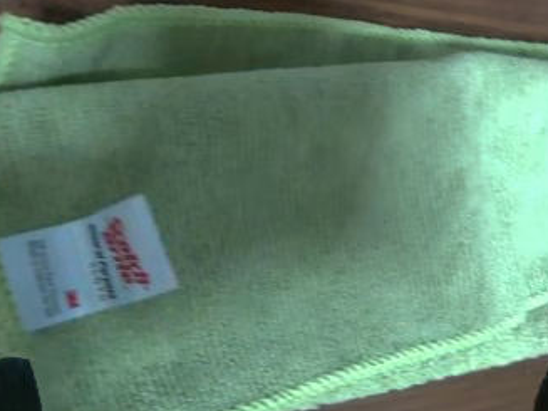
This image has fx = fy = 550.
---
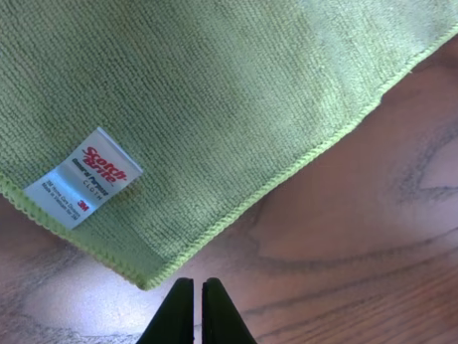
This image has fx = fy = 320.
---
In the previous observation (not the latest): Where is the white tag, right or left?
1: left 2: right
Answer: 1
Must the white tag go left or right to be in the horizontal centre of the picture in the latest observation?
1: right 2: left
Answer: 1
